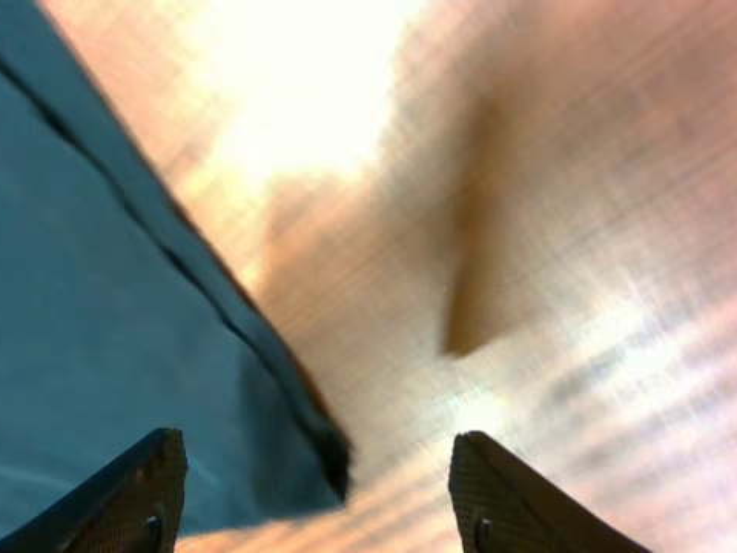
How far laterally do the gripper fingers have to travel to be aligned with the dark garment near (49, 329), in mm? 73 mm to the left
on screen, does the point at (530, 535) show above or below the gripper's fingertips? below
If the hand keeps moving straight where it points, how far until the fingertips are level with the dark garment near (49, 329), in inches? 1.7 in
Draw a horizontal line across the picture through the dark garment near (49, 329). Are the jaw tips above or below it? below
